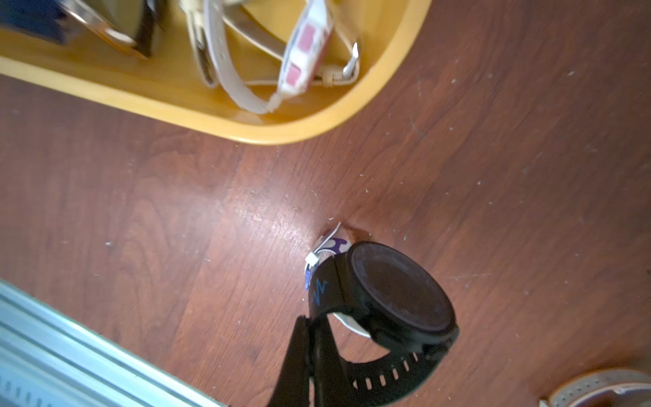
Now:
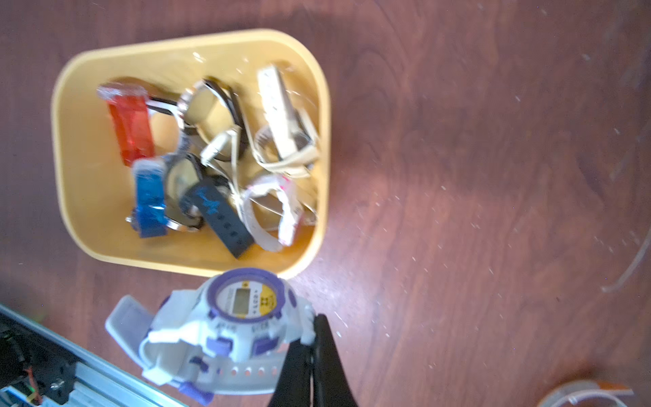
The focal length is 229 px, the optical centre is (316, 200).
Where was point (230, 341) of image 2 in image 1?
moved
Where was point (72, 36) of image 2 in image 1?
out of view
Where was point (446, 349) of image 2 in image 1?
[475, 312]
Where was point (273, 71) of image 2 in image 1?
out of view
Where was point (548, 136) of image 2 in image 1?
out of view
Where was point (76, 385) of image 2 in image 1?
out of view
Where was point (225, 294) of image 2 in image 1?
moved
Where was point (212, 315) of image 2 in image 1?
moved
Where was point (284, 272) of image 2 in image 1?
[293, 126]
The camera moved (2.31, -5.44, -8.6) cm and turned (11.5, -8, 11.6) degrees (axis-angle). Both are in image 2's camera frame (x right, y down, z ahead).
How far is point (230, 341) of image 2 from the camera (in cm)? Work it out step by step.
In image 1: it moved, so can't triangulate
Depth by eye ≈ 7.7 cm
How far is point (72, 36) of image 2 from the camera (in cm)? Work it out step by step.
In image 1: out of view, so can't triangulate
Depth by eye ≈ 25.9 cm
